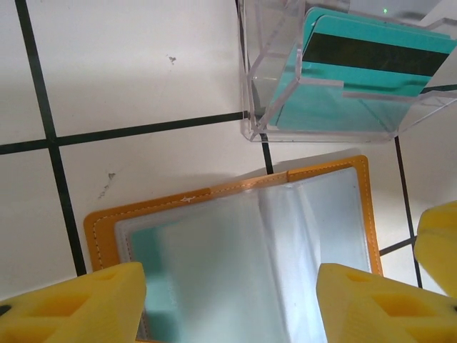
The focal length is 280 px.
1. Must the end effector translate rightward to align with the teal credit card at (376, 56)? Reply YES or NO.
YES.
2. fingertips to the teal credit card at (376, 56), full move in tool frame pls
Right: 6.9 cm, up: 6.3 cm, forward: 7.4 cm.
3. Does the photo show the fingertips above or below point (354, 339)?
Above.
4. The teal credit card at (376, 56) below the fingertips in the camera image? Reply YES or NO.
NO.
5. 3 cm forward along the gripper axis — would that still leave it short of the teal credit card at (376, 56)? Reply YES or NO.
YES.
